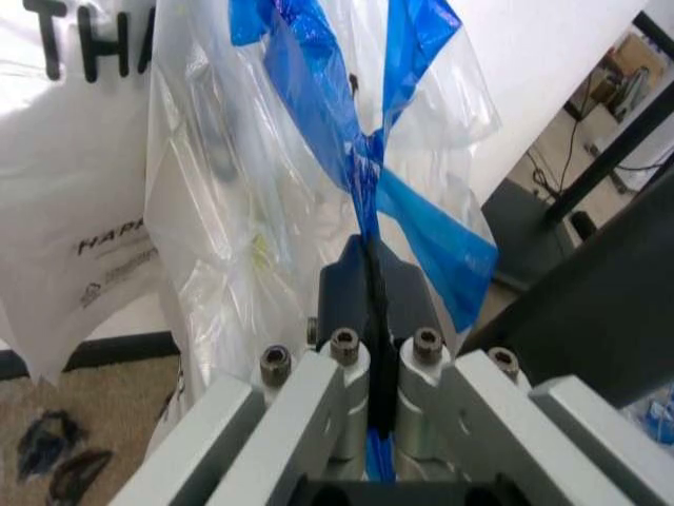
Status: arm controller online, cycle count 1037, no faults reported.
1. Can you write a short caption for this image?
A gripper grasps the blue tie of a plastic bag.
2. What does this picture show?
A gripper with dark fingertips is pinching the blue tied part of a clear plastic bag, with a white printed bag to the left and a carpeted floor below.
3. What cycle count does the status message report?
The reported cycle count is 1037.
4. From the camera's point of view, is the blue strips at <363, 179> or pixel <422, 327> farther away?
the blue strips at <363, 179>
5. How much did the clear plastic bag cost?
I can't tell what the bag cost from this photo.
